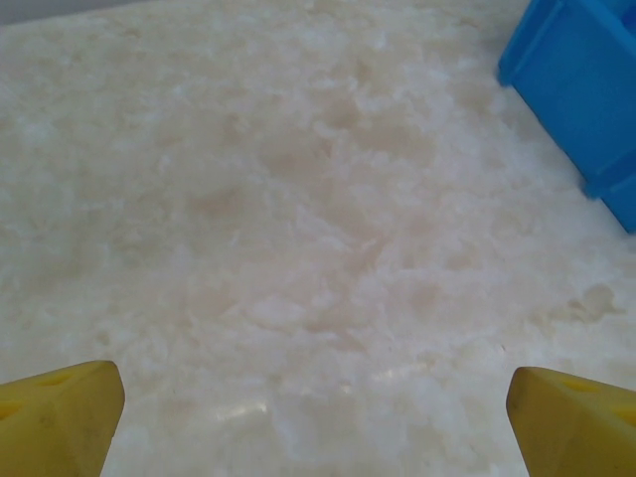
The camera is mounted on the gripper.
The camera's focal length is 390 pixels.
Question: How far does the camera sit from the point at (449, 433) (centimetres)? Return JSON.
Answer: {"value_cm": 29.3}

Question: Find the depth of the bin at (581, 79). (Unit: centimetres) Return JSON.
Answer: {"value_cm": 31.1}

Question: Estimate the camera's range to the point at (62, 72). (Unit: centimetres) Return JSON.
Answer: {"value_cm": 41.7}

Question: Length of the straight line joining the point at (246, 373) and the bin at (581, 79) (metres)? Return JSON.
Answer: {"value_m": 0.357}

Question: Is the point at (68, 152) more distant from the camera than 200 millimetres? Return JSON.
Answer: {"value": true}

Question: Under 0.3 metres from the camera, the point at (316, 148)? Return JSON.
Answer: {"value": false}

